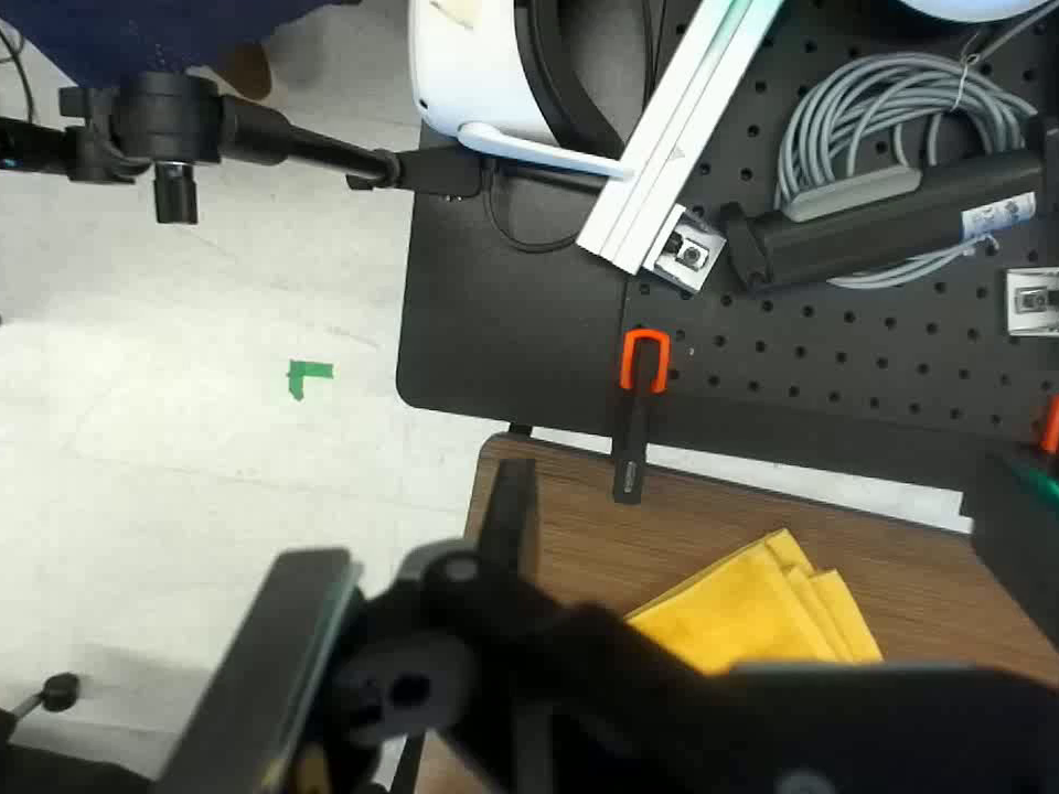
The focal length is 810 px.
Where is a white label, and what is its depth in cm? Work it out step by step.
Pixel: (1003, 213)
Edge pixels: (963, 226), (1036, 203)
Apparent size = √((1036 − 963)² + (226 − 203)²) = 77 px
Real size ≈ 4.1 cm
Distance = focal length × real size / apparent size = 810 × 4.1 / 77 = 43.1 cm
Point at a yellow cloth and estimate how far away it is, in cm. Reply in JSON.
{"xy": [752, 610], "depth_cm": 61.3}
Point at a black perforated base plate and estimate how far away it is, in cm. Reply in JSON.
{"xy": [900, 354], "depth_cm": 50.0}
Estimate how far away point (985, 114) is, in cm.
47.1
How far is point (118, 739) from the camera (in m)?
1.51
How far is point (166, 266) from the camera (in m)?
1.34
